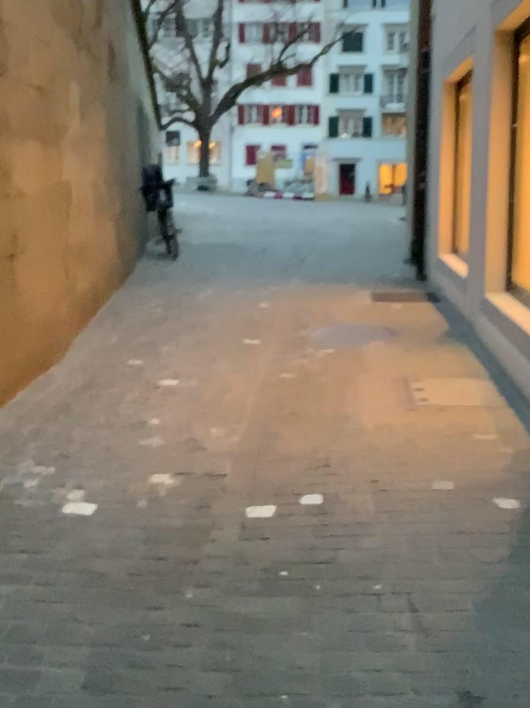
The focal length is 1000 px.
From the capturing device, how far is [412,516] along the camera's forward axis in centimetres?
344

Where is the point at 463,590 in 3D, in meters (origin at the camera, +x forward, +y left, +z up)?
(2.85, -0.56, -0.67)

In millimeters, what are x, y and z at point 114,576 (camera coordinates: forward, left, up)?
(3015, 440, -649)

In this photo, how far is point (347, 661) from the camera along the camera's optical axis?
2501 millimetres

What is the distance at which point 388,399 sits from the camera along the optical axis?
4.96 meters

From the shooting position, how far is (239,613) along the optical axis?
278 cm

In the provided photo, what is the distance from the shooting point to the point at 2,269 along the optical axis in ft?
15.9

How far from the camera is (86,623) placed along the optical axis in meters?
2.73

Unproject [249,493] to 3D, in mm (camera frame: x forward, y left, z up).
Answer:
(3726, 56, -507)

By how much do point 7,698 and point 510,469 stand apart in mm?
2158

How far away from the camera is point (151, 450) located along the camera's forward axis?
422cm

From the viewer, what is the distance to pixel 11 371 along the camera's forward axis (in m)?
4.99

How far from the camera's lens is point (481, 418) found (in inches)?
181
